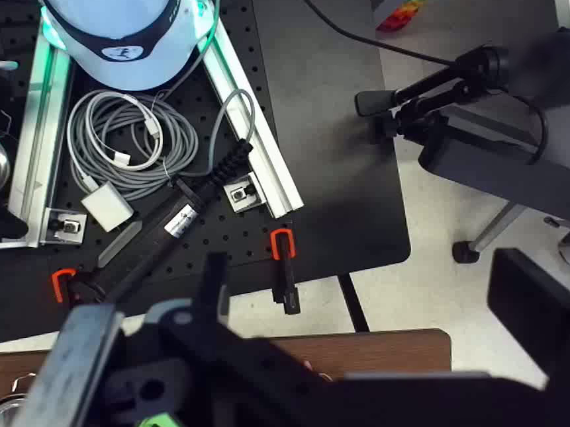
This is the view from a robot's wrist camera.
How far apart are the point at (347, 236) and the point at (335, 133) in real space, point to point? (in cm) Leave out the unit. 13.9
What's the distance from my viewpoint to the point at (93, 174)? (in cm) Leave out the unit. 57.9
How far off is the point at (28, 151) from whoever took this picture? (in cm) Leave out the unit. 54.0
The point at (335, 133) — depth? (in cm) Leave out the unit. 64.2
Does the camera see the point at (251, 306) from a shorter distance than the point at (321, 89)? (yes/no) No.
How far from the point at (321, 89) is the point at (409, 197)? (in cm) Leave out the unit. 82.5
